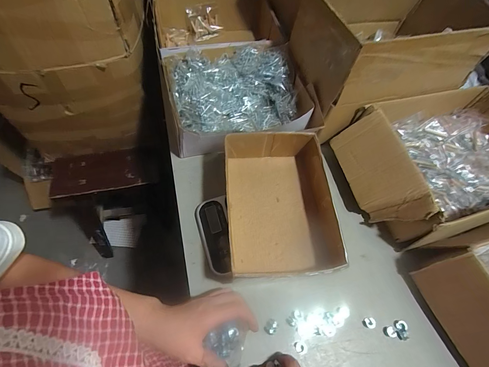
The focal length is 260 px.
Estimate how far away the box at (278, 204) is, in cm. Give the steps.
Opposite edges: (281, 131), (281, 275)
Real size ~ 25.1 cm
Size in the image = 275 - 131 = 144 px
Depth = focal length * real size / size in the image = 260 * 25.1 / 144 = 45.3 cm
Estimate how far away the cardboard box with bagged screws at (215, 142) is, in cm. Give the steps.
Opposite edges: (162, 101), (318, 101)
Real size ~ 34.4 cm
Size in the image = 318 - 162 = 156 px
Depth = focal length * real size / size in the image = 260 * 34.4 / 156 = 57.3 cm
